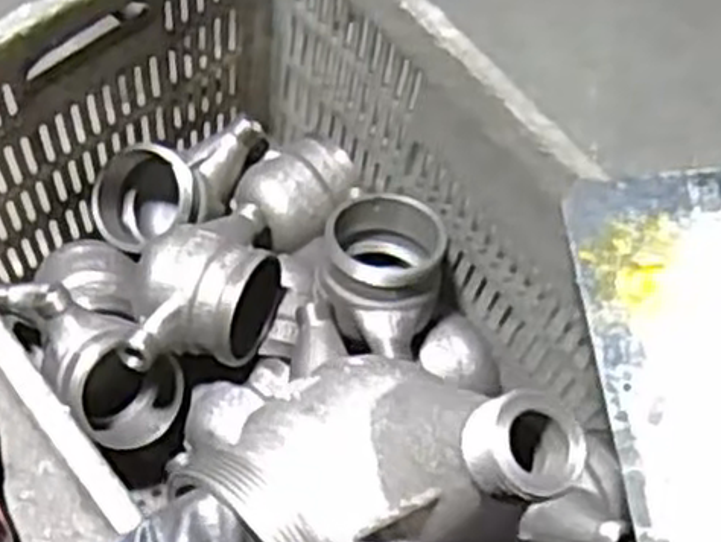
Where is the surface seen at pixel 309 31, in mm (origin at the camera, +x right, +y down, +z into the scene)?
(-37, -161, 754)

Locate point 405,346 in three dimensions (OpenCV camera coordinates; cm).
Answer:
(2.8, 5.0, 71.3)

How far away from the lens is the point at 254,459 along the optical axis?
29.0 cm

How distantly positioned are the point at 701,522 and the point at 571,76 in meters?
0.514

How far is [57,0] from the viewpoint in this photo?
0.627m

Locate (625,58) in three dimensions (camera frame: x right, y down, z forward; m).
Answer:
(0.220, -0.176, 0.980)

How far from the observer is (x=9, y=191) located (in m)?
0.721

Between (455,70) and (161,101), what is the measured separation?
0.235 m

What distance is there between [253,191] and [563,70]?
318 mm

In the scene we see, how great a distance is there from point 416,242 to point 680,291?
0.634 ft

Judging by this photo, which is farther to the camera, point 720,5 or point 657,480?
point 720,5

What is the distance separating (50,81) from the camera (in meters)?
0.679

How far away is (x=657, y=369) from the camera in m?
0.565

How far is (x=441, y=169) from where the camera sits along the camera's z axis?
0.722 metres

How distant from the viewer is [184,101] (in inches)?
31.16

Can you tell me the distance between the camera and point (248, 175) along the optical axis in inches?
31.57

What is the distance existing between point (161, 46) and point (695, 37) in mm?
503

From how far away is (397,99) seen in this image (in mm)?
717

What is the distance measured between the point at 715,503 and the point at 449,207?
27.9cm
